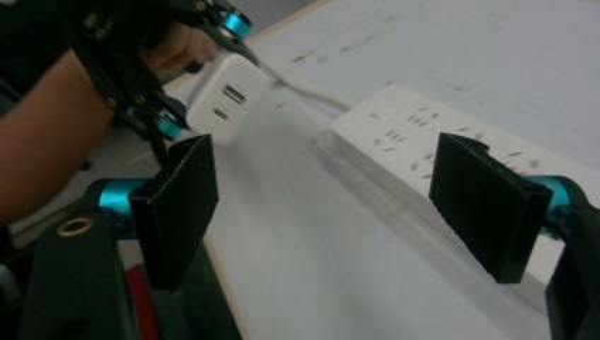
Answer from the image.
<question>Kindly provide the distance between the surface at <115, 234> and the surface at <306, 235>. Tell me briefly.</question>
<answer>I'd say 20 cm.</answer>
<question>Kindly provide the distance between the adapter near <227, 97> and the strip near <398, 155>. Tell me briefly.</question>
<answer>I'd say 15 cm.</answer>
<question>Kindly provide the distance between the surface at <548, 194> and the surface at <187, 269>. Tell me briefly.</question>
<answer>I'd say 9 cm.</answer>
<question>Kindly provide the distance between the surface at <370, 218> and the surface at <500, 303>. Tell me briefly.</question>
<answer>I'd say 10 cm.</answer>
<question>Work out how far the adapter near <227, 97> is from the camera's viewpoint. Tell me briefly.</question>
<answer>Depth: 17 cm.</answer>
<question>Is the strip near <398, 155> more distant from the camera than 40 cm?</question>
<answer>No.</answer>
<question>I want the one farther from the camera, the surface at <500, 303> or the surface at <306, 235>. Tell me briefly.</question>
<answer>The surface at <306, 235> is the more distant one.</answer>
